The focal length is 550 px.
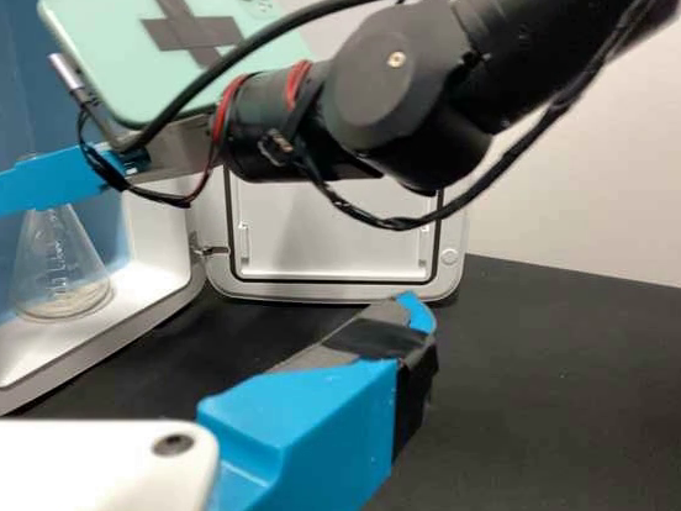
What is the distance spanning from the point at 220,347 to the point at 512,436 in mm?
252

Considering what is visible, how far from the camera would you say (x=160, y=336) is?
509mm

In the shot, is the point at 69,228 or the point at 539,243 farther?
the point at 539,243

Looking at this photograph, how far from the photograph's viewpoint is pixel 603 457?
0.375m

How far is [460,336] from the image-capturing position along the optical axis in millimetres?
515

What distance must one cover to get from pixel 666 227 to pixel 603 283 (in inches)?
3.38

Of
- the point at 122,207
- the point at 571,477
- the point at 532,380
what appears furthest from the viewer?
the point at 122,207

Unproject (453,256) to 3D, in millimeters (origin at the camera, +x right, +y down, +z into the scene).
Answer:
(110, 1, 538)

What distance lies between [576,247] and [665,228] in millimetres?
89

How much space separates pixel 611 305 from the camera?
577 millimetres

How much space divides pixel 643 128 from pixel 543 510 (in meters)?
0.431

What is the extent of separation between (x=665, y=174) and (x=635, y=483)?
0.367 metres

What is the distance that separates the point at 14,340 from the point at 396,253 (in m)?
0.342

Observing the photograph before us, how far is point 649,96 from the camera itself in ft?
1.900

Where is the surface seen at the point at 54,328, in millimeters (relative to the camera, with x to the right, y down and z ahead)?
(-242, 62, 467)

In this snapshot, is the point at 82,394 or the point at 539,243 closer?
the point at 82,394

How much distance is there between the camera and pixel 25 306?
19.17 inches

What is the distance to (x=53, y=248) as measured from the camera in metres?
0.477

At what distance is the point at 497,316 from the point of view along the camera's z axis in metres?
0.551

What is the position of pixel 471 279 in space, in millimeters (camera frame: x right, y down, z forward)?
(149, 27, 628)

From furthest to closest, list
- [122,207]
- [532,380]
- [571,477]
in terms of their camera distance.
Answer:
1. [122,207]
2. [532,380]
3. [571,477]

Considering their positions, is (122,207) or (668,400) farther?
(122,207)

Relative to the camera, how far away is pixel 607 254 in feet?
2.107
